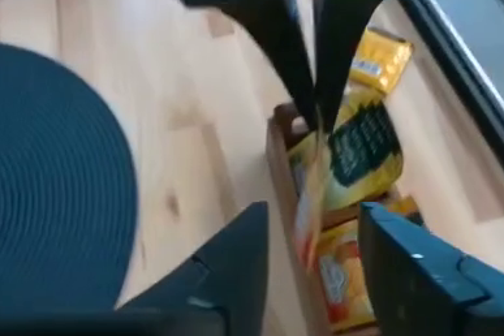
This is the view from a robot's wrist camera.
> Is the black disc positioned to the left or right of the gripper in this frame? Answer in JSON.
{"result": "left"}
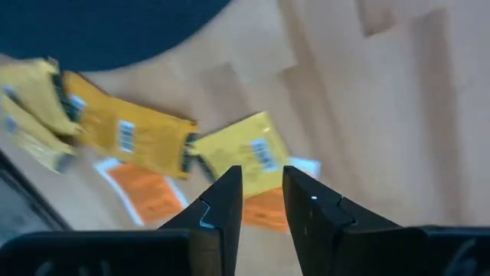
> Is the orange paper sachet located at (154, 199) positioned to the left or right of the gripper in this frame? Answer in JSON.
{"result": "left"}
